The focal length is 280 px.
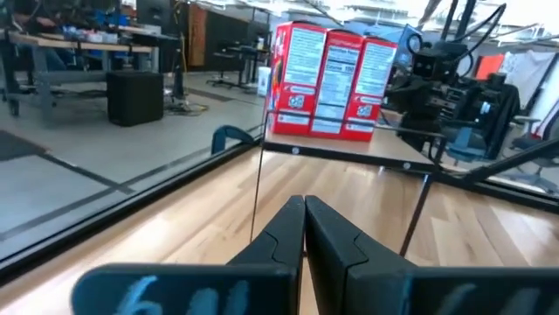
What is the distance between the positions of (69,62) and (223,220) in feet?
12.484

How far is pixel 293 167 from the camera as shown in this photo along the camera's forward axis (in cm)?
63.2

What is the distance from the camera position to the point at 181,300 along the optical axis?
3.6 cm

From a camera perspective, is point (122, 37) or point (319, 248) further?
point (122, 37)

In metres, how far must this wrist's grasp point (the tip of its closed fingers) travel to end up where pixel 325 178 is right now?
0.500

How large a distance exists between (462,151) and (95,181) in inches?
126.18

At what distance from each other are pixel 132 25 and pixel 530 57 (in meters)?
4.659

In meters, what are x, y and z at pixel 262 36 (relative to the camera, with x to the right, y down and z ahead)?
(-0.316, -2.038, 4.657)

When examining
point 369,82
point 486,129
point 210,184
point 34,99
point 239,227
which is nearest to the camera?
point 369,82

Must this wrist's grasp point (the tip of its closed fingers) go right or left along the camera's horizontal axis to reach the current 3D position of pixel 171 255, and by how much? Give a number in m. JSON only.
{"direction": "left", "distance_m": 0.138}

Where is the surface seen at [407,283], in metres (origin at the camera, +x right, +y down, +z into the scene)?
(0.017, 0.017, 0.038)

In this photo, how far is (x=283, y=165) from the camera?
63.3cm

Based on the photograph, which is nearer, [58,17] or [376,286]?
[376,286]

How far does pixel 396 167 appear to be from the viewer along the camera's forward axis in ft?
1.050

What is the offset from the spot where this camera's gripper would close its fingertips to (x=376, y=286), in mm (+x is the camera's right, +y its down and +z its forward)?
(6, 2, -62)

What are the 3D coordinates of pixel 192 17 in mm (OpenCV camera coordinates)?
(-1442, -2312, 4555)

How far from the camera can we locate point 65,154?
2.336m

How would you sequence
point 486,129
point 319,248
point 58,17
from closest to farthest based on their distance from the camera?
point 319,248, point 486,129, point 58,17

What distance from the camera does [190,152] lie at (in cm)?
277.2

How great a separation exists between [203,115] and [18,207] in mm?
2588

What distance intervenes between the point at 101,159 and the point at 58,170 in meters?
0.304

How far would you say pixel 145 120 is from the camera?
3.340 meters

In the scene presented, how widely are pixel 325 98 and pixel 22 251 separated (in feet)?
1.165

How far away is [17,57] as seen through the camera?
303.3cm

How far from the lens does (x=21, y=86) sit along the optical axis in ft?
10.244

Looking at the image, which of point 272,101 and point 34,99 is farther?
point 34,99

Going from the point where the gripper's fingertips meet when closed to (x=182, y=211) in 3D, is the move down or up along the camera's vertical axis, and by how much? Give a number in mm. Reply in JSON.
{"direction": "down", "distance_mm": 56}
